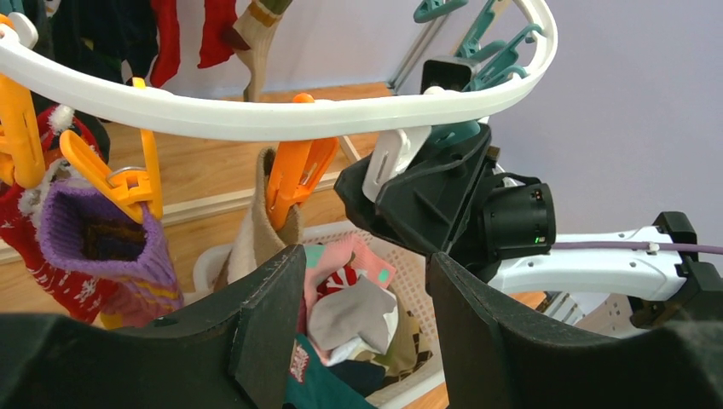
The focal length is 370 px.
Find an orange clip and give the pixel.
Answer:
[293,179]

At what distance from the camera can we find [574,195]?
2.749 feet

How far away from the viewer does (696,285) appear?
32.6 cm

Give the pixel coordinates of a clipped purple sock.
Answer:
[102, 243]

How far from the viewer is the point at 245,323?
0.08 m

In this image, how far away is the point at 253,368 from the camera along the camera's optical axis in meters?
0.09

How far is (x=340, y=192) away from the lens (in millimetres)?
212

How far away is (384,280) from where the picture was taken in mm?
626

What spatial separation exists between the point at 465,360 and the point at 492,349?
22mm

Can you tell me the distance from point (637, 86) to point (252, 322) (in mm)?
861

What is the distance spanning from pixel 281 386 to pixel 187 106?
100mm

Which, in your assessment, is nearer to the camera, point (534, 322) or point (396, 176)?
point (534, 322)

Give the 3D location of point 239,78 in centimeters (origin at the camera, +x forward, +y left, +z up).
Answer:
(73.3, 25.8, 26.0)

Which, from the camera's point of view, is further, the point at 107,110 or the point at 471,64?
the point at 471,64

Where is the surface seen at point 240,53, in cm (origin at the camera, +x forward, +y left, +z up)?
(54.2, 18.9, 23.0)

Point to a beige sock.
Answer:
(257, 234)

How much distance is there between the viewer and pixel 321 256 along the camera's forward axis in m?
0.50

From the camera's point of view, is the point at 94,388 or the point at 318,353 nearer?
the point at 94,388

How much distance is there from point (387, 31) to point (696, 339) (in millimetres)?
969

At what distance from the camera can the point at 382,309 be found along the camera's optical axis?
519 mm
